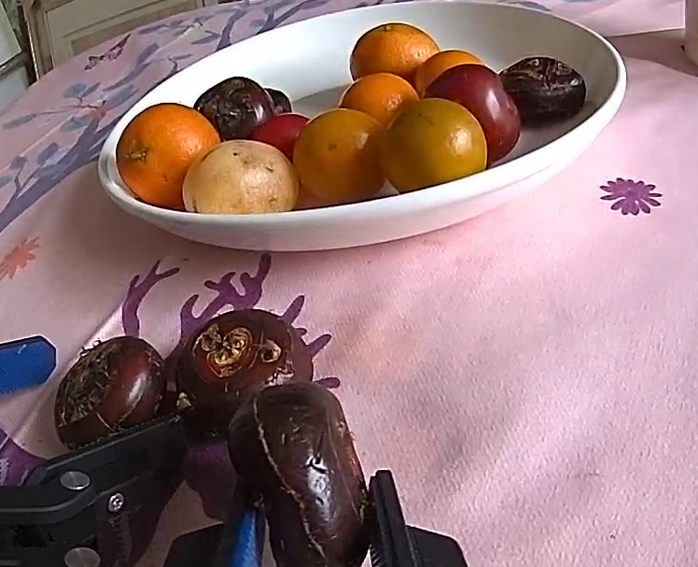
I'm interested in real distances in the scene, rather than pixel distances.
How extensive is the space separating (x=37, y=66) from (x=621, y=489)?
159.0 cm

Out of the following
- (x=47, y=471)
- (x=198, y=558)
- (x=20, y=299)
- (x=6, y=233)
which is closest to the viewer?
(x=198, y=558)

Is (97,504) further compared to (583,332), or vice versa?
(583,332)

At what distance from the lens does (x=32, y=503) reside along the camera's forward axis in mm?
102

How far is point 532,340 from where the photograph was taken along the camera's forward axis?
16.7cm

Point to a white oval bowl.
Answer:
[593, 117]

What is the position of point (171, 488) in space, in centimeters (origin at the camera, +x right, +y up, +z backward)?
(-5.1, -5.8, -15.3)

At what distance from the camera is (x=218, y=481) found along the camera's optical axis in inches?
5.97

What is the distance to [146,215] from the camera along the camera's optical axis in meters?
0.203

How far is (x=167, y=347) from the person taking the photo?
19.8cm

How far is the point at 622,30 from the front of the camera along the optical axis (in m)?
0.343

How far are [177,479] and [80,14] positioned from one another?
1.410 m

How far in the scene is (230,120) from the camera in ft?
0.786

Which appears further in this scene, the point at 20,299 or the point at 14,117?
the point at 14,117

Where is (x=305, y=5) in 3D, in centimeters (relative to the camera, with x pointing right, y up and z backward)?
(-3.7, 26.1, -49.3)

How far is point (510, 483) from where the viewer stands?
13.5 centimetres

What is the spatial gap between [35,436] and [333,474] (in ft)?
0.436

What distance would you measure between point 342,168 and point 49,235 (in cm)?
17.9
